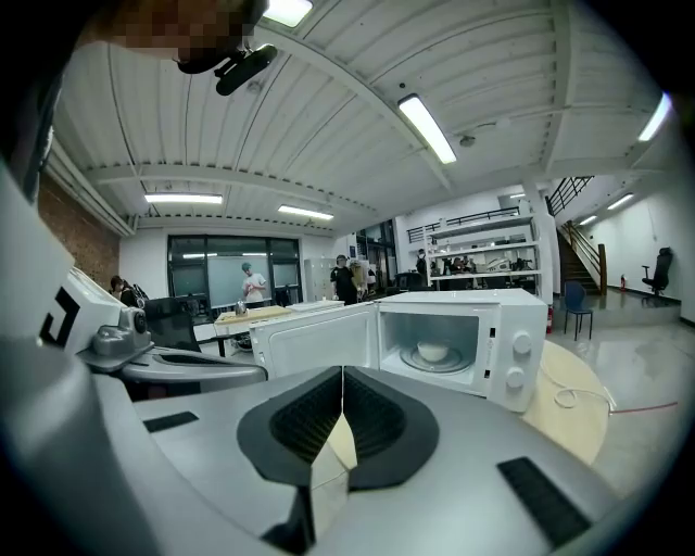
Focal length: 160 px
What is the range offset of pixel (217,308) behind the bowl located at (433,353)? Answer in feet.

Approximately 9.7 ft.

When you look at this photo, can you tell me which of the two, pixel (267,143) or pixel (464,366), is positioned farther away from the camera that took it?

Pixel (267,143).

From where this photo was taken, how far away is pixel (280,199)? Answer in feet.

Approximately 9.8 ft.

